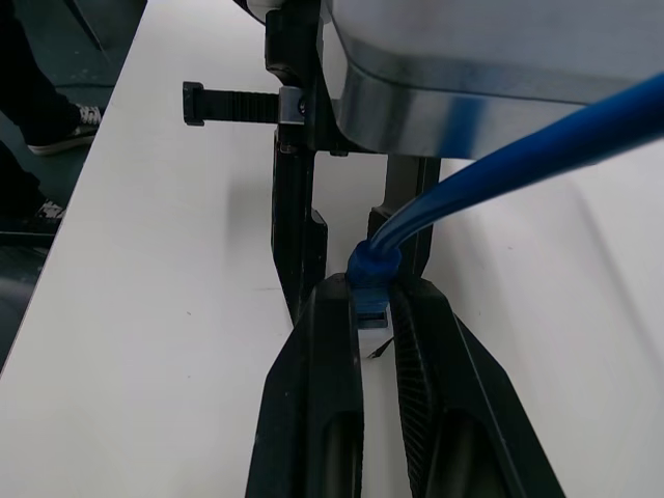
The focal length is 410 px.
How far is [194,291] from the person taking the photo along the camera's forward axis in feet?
0.474

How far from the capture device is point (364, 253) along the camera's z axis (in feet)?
0.286

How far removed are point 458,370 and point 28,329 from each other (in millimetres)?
142

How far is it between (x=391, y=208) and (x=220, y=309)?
2.66 inches

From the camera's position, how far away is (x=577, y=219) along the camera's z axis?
177 millimetres

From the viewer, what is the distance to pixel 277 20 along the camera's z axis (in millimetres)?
102

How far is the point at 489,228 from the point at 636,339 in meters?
0.067

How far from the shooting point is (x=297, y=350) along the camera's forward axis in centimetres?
7.0

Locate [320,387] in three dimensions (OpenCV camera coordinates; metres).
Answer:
(-0.002, 0.020, 0.062)

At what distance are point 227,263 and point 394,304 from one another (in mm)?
83

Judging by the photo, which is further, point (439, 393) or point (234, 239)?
point (234, 239)

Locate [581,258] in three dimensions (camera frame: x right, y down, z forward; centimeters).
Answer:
(10.3, 0.2, 16.8)

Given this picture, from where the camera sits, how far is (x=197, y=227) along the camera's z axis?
6.19 inches

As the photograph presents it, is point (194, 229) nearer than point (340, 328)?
No

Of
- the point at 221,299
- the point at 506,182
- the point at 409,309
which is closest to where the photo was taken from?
the point at 506,182

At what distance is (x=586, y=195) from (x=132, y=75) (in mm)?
225

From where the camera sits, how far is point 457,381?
0.207ft

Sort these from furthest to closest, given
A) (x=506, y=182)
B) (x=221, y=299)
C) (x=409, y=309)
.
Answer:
(x=221, y=299) > (x=409, y=309) > (x=506, y=182)

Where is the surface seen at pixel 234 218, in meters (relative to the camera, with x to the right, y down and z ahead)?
(-0.037, -0.013, 0.159)

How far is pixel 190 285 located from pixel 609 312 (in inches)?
6.22

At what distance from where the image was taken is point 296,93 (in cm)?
10.3

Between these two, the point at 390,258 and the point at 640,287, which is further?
the point at 640,287

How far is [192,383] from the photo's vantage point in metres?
0.127
